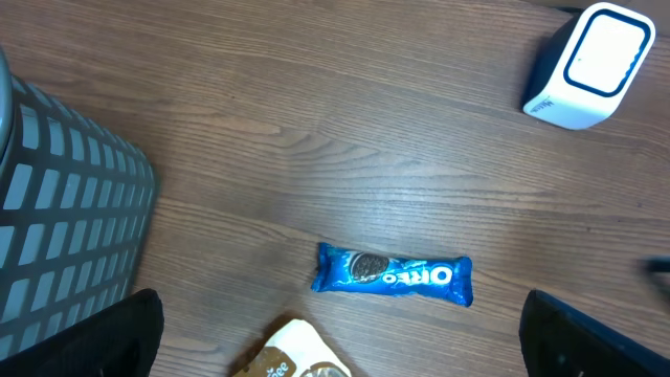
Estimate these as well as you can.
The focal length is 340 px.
* **forward gap from the gripper tips along the approach axis to the grey gridded bin located at x=77, y=177:** 14.7 centimeters
* **the grey gridded bin located at x=77, y=177 L-R distance from jaws:** left by 18.3 centimeters
